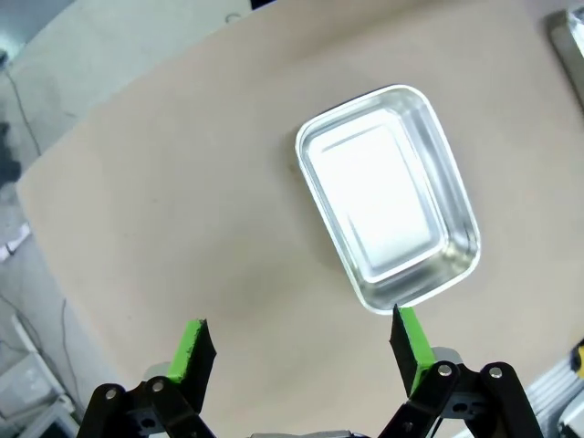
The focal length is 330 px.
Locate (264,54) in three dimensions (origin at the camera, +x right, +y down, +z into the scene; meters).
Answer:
(-0.028, -0.174, 0.309)

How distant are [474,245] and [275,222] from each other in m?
0.197

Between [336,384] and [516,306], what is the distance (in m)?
0.249

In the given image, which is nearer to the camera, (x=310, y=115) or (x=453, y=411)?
(x=453, y=411)

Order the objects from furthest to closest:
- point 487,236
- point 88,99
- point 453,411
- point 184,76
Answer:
point 88,99, point 487,236, point 184,76, point 453,411

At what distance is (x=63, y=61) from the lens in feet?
3.791

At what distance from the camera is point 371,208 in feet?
1.078

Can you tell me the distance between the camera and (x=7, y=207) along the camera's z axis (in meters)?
1.197

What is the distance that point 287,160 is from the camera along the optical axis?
0.323 metres

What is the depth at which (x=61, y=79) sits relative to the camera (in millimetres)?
1169

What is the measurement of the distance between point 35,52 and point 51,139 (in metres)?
0.513

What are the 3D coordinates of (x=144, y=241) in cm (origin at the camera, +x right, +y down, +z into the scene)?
(-15.8, 1.8, 33.3)

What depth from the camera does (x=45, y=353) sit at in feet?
4.359

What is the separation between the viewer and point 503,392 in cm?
7.5

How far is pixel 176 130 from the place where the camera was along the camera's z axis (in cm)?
31.9

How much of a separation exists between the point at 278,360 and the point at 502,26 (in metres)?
0.488

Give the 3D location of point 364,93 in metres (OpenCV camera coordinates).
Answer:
(0.074, -0.133, 0.315)

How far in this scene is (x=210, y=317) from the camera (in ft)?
1.128

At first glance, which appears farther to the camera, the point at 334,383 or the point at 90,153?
the point at 334,383

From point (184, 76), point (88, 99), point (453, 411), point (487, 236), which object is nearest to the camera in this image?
point (453, 411)

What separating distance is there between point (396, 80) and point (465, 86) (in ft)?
0.277

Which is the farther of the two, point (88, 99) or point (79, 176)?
point (88, 99)

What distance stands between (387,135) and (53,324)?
172.1cm
